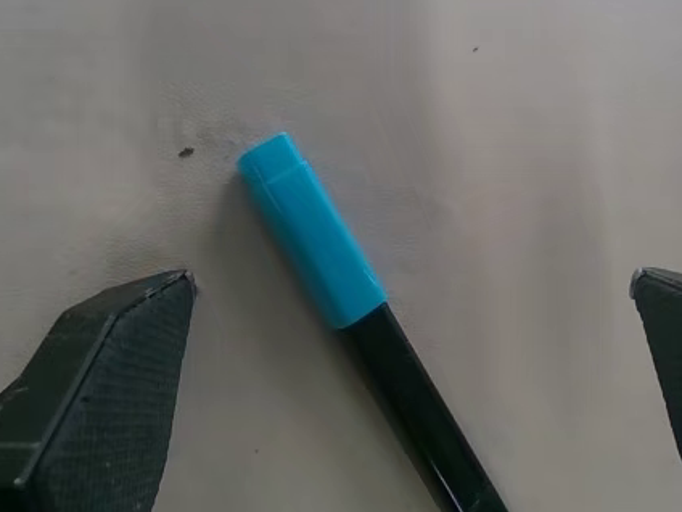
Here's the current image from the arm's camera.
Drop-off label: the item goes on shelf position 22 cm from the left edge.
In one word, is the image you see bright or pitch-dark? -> Bright
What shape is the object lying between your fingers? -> It is long, thin and straight, like a rod.
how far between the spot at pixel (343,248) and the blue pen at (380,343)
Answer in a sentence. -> The vector from the spot at pixel (343,248) to the blue pen at (380,343) has a length of 0.02 m.
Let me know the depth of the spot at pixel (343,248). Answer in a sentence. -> From the viewpoint of this photo, the spot at pixel (343,248) is 0.11 m away.
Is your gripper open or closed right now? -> My gripper is open, with its two fingers wide apart.
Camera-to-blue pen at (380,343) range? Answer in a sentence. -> From where the picture was taken, the blue pen at (380,343) is about 0.11 m away.
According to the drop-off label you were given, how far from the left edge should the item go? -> It should go 22 cm from the left edge.
